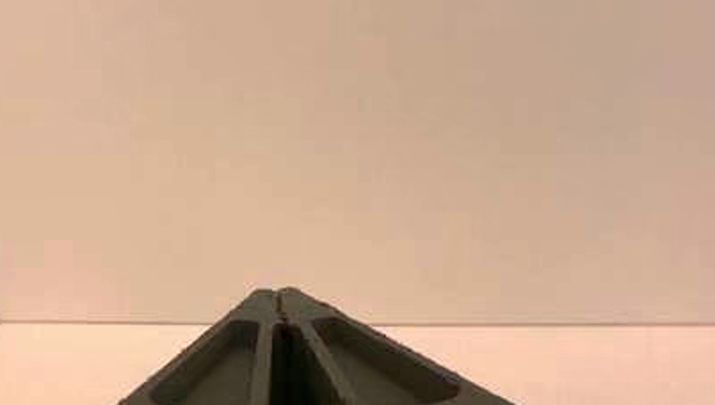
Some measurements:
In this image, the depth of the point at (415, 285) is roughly 29.3 in.
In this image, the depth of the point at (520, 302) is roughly 30.0 in.
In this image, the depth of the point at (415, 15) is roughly 24.5 in.
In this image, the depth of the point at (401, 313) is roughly 29.8 in.
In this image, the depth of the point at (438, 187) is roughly 27.4 in.
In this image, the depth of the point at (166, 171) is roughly 26.2 in.
